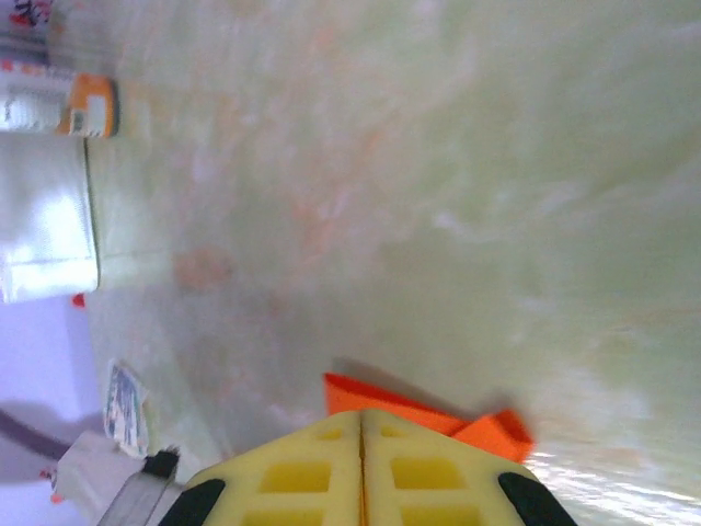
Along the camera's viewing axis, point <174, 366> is 33.8 centimetres out.
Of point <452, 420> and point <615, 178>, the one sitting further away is point <452, 420>.
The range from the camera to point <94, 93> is 35.8 centimetres.
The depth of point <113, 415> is 47.6 centimetres.
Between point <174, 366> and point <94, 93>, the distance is 24.0 centimetres.
